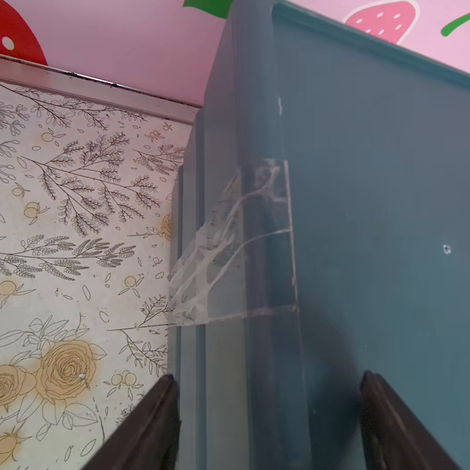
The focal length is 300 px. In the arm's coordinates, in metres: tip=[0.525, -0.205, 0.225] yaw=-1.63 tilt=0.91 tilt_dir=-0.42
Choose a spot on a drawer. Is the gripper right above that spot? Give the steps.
Drawer: pixel (413, 213)
Where the gripper would land: (273, 384)
Offset right in the image ≈ 0.067 m
Offset up in the image ≈ 0.061 m
Image right, in the arm's axes = (cos(yaw), sin(yaw)) = (cos(-1.63), sin(-1.63)) = (-0.059, -0.998)
Image up, in the arm's axes = (-sin(yaw), cos(yaw)) = (0.998, -0.059)
Move = offset right × image right + offset up × image up = 0.067 × (-0.059, -0.998) + 0.061 × (0.998, -0.059) = (0.057, -0.070) m
Target = tip + move = (0.525, -0.205) + (0.057, -0.070) = (0.582, -0.275) m
Distance to move = √(0.057² + (-0.070)²) = 0.090 m
Lined up (within 0.02 m)? 0.090 ≥ 0.02, so no
